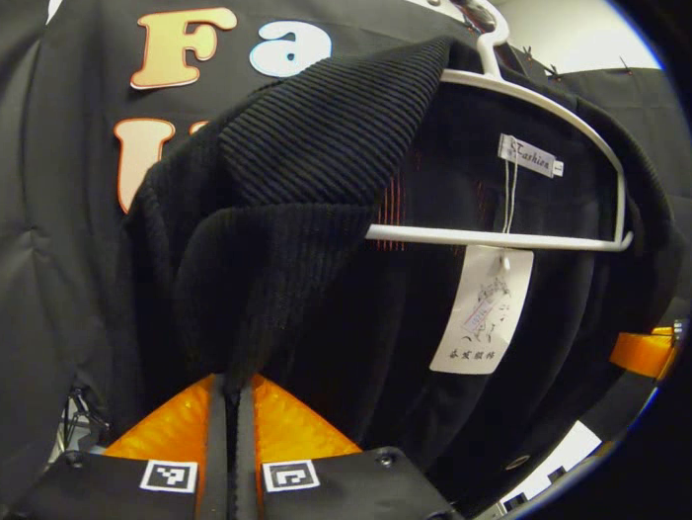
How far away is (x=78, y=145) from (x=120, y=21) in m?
0.451

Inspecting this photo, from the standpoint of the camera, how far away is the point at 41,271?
51.6 cm

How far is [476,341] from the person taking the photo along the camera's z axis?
0.166 m

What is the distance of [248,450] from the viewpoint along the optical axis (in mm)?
76

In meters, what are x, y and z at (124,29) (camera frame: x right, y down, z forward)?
(-0.517, -0.714, 0.466)

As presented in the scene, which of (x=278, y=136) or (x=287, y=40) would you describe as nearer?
(x=278, y=136)

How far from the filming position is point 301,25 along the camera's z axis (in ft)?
2.125

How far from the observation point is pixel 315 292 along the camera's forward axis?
0.113 metres

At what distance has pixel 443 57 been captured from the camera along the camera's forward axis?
119 millimetres

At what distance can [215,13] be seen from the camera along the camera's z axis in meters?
0.562

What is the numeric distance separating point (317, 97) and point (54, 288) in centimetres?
86.3

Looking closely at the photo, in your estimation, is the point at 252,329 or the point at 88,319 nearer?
the point at 252,329

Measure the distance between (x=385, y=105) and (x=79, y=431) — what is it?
120.2 cm

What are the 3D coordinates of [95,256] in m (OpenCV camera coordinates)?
(-0.608, 0.005, 0.598)

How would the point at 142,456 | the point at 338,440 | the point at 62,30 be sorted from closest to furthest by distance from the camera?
1. the point at 142,456
2. the point at 338,440
3. the point at 62,30

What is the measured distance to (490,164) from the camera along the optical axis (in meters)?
0.158

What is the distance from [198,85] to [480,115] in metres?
0.704

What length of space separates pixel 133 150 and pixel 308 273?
2.235 feet

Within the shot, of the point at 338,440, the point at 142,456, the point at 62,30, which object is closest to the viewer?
the point at 142,456

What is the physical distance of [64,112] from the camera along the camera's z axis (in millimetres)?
467

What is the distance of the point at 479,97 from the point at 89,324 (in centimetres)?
96.8

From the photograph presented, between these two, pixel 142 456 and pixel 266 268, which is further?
pixel 266 268

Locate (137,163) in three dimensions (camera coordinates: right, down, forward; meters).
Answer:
(-0.447, -0.243, 0.551)
